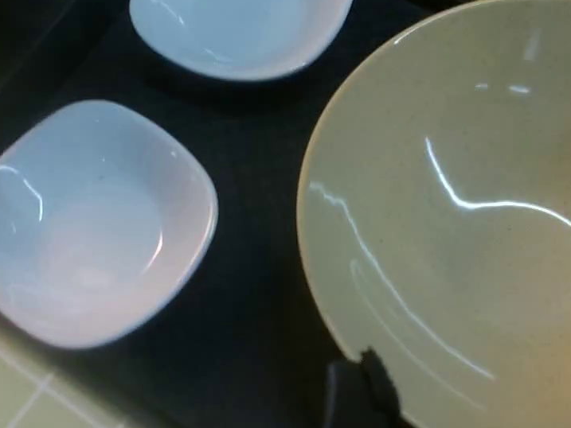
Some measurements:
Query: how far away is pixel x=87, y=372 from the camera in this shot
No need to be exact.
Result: about 35 centimetres
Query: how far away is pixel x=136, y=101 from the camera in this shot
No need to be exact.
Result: about 41 centimetres
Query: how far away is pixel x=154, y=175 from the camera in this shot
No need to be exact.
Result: about 38 centimetres
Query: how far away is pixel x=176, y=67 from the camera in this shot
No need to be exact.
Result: about 41 centimetres
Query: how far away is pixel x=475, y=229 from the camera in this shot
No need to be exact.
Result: about 37 centimetres
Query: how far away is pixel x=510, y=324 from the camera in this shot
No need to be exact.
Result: about 35 centimetres
